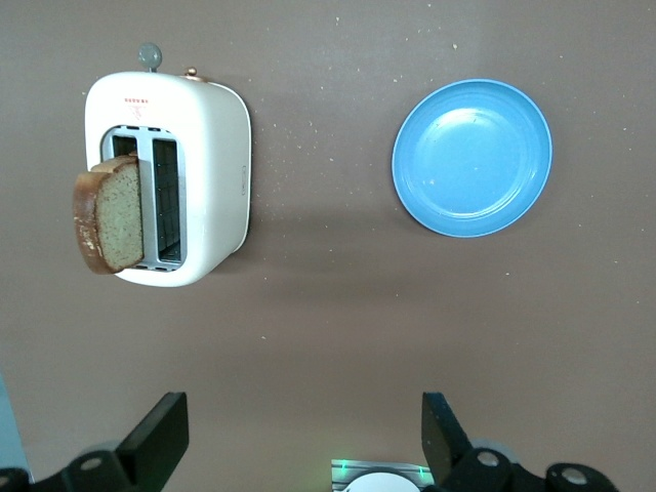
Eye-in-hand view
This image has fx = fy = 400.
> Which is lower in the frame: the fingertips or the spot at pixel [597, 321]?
the fingertips
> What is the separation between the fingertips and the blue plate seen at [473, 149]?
about 44.4 centimeters
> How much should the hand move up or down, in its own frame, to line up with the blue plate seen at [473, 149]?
16.2 centimeters up
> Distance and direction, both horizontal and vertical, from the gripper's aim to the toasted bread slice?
19.1 centimeters left, 9.7 centimeters up
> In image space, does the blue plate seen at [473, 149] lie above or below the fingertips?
above
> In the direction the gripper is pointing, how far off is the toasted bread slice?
about 20.0 centimeters
